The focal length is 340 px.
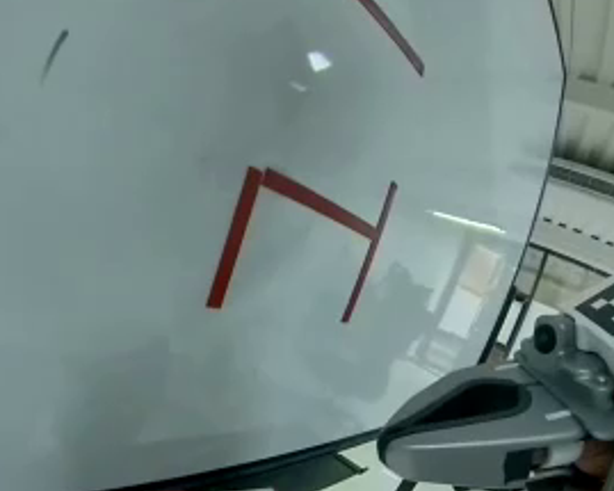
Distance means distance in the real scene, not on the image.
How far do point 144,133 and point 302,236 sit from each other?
12.0cm

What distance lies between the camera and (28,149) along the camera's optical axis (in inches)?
4.24

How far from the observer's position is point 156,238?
6.16 inches

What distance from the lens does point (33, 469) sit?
11.5 centimetres

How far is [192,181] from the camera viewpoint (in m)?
0.166

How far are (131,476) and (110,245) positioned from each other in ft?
0.498

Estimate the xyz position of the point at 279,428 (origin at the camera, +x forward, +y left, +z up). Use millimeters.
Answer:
(270, 18, -156)

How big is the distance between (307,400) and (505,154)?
471 millimetres

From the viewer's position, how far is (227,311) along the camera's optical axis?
199 millimetres

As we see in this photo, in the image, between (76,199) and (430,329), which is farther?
(430,329)

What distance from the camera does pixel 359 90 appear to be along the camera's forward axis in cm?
24.6

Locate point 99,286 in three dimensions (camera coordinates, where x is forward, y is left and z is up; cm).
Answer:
(13.8, 9.3, -1.5)

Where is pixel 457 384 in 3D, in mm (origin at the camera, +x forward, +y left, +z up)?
(214, -102, -84)

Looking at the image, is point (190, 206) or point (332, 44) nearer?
point (190, 206)

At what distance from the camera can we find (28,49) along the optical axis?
101 millimetres

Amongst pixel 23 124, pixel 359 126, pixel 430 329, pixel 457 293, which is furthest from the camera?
pixel 457 293

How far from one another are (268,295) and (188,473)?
145 mm

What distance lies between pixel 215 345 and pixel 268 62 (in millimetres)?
163

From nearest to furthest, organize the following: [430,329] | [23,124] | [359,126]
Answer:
[23,124]
[359,126]
[430,329]

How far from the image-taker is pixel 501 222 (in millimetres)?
592

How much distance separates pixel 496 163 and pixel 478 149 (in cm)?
8.9

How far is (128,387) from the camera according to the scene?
6.14 inches

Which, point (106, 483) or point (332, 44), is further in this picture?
point (332, 44)
